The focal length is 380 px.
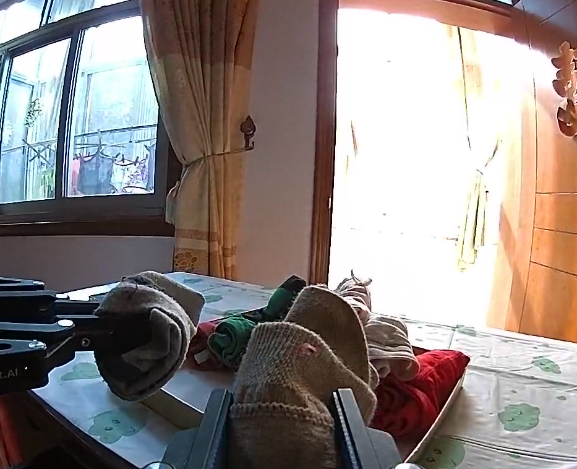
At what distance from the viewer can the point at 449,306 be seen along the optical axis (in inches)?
109.82

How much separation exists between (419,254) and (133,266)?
2.146 m

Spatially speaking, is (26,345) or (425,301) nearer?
(26,345)

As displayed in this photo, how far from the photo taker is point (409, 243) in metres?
2.815

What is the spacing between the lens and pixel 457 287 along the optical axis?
2.777 m

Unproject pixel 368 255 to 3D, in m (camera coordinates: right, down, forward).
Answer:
(0.606, 0.148, 2.840)

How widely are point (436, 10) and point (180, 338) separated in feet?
5.801

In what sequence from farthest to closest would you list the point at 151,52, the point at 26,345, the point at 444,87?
the point at 444,87, the point at 151,52, the point at 26,345

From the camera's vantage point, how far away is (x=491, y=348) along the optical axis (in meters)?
0.490

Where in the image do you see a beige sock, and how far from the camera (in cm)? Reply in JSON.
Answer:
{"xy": [299, 376], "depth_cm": 11.4}

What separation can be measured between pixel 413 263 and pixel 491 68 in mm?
1740

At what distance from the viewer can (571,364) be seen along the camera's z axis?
42.0cm

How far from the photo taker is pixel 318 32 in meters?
1.305

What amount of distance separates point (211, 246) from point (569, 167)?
1.205 meters

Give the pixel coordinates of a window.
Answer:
[69,122]

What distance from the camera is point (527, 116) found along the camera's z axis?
3.893 ft

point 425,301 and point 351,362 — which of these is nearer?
point 351,362

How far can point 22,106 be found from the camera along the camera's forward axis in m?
1.595

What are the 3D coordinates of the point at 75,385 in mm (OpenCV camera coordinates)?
(-213, 142, 314)
